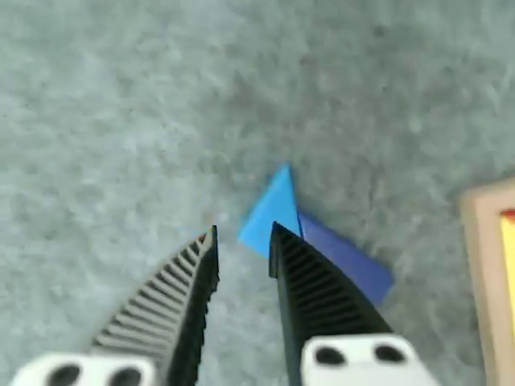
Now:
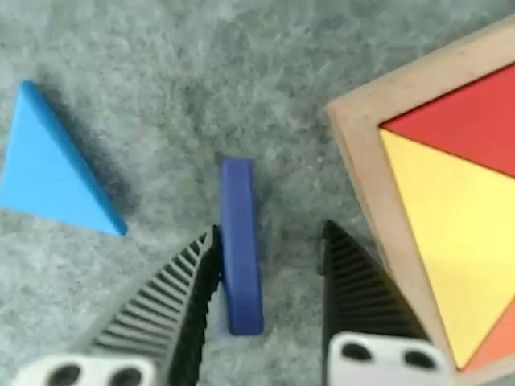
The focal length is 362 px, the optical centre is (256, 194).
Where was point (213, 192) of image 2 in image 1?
[370, 241]
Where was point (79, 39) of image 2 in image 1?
[312, 128]
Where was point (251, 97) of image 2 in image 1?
[412, 180]
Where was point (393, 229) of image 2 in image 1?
[498, 287]
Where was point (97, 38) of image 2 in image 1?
[324, 129]
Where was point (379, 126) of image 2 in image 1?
[500, 213]
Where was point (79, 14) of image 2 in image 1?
[318, 113]
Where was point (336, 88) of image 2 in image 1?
[469, 183]
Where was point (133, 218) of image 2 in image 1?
hidden
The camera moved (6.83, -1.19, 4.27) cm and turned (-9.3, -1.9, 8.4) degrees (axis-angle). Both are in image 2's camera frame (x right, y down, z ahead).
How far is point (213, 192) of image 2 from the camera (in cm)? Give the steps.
Same point in image 1: (370, 241)
Lens distortion: small
Without the rotation = (370, 241) rotated by (9.3, 1.9, -8.4) degrees = (384, 164)
Shift in x = 384 − 213 = 171 px
Pixels from centre = 384 − 256 = 128 px
Depth = (focal length × move right − pixels from centre × move ahead) ÷ shift = (362 × 6.83 − 128 × 4.27) ÷ 171 = (2472.46 − 546.56) ÷ 171 = 1925.9 ÷ 171 = 11.3 cm
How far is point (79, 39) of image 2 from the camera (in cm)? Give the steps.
Same point in image 1: (312, 128)
Lens distortion: small
Without the rotation = (312, 128) rotated by (9.3, 1.9, -8.4) degrees = (312, 56)
Shift in x = 312 − 79 = 233 px
Pixels from centre = 312 − 256 = 56 px
Depth = (focal length × move right − pixels from centre × move ahead) ÷ shift = (362 × 6.83 − 56 × 4.27) ÷ 233 = (2472.46 − 239.12) ÷ 233 = 2233.34 ÷ 233 = 9.6 cm
